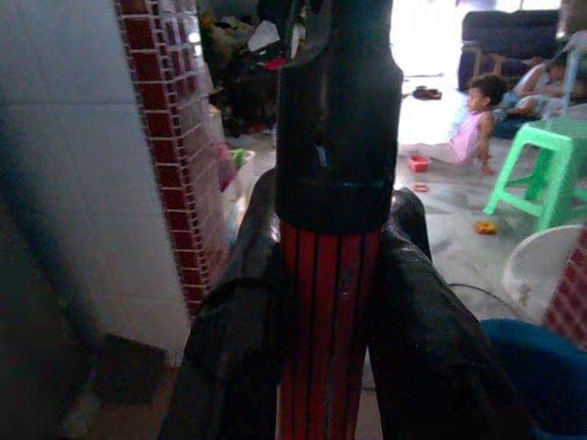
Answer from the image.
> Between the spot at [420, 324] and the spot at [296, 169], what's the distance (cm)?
Straight line: 3.3 cm.
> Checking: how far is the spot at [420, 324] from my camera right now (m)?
The camera is 0.062 m from the spot at [420, 324].
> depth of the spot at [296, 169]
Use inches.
2.5 in.
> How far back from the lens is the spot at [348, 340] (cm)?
It's roughly 7.7 cm from the lens.
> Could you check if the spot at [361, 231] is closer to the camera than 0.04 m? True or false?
False
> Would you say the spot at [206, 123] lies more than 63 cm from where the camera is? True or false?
True
